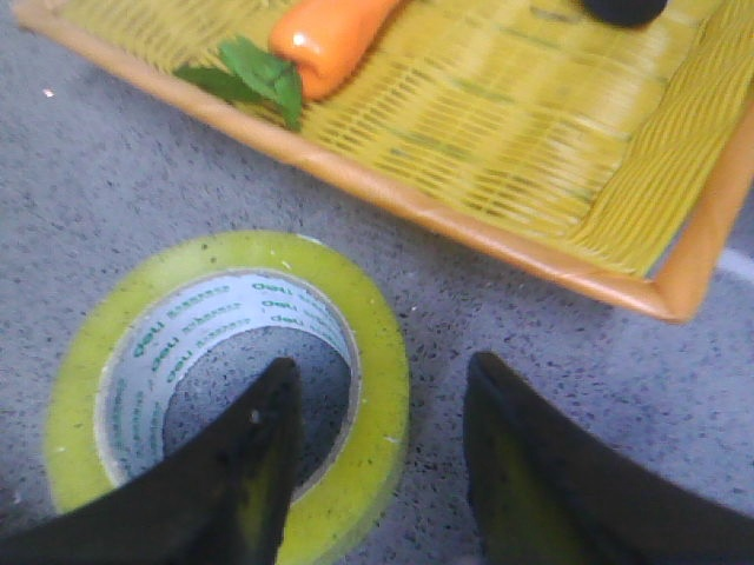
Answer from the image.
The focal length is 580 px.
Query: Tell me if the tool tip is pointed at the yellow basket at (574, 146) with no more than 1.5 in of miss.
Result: no
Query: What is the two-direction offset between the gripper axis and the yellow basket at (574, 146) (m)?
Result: You'd move 0.091 m right and 0.027 m up.
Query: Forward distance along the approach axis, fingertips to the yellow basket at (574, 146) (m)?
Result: Still 0.165 m.
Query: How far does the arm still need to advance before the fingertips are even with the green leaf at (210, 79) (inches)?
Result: 6.3 in in the pointing direction.
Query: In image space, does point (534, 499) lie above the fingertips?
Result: No.
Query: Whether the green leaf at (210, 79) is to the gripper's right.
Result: no
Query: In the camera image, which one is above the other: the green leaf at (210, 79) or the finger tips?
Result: In the camera image, the green leaf at (210, 79) is above the finger tips.
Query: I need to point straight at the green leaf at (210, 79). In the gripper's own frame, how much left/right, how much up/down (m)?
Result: Go 0.068 m left and 0.056 m up.
